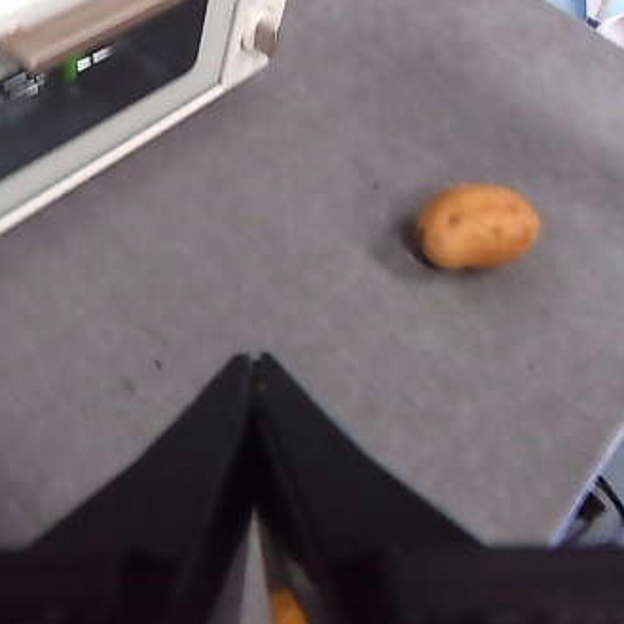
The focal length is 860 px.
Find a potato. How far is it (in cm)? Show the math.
Location: (478, 226)
Edges: (418, 225), (539, 225)
Size in pixels = 539 - 418 = 121 px
Physical size ≈ 8.9 cm
Depth = focal length × physical size / size in pixels = 860 × 8.9 / 121 = 63.3 cm
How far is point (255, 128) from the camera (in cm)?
72.3
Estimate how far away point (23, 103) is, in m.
0.511
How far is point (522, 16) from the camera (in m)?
0.901
